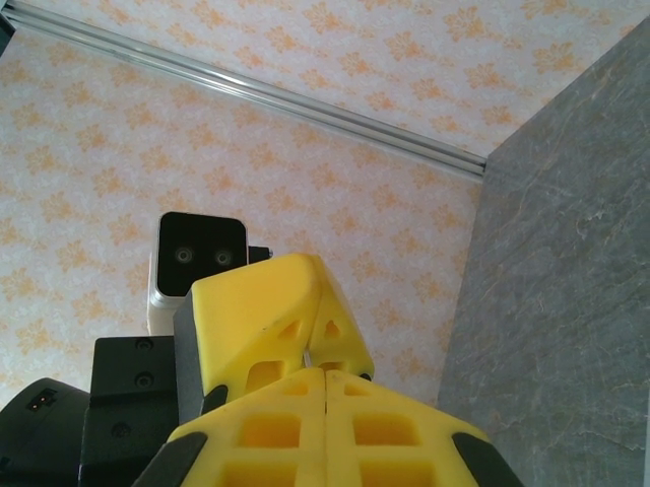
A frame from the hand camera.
[INFO] distance from camera to the point at <615, 279>: 34cm
[INFO] estimated depth of the point at <596, 19>: 44cm
[INFO] deeper of the point at <60, 470> and the point at <474, 297>: The point at <474, 297>
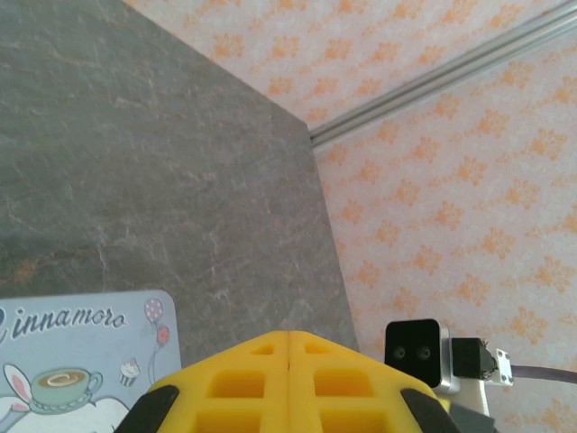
[INFO] distance from camera to the point at <238, 302>: 44cm
[INFO] estimated depth of the point at <464, 20>: 59cm
[INFO] deeper of the point at <457, 372> and the point at <95, 258>: The point at <95, 258>
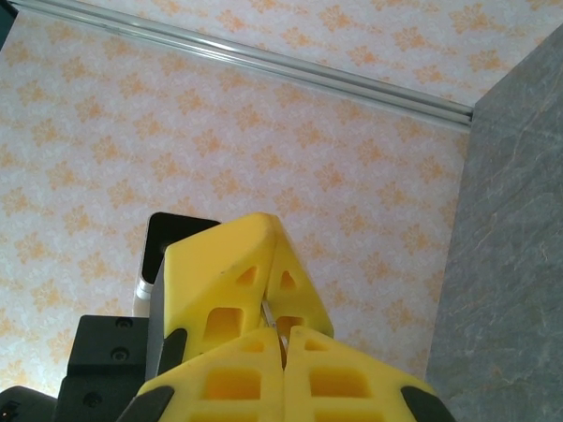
[INFO] distance from camera to the point at <418, 284>: 66cm
[INFO] estimated depth of the point at <111, 340>: 14cm
[INFO] deeper of the point at <470, 30> and the point at <319, 196>: The point at <319, 196>
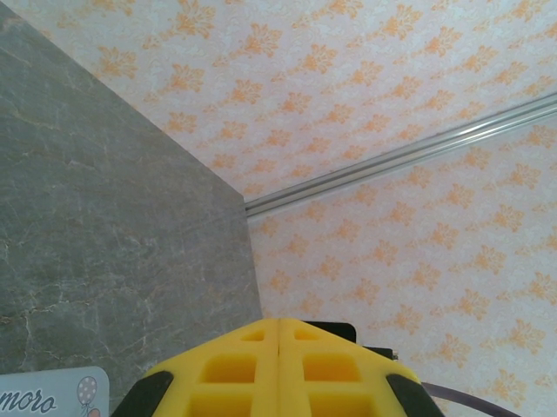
[INFO] distance from camera to the point at <149, 400>: 6cm
[INFO] estimated depth of the point at <347, 386>: 6cm
[INFO] deeper of the point at <441, 318> and the point at <78, 33>: The point at <441, 318>
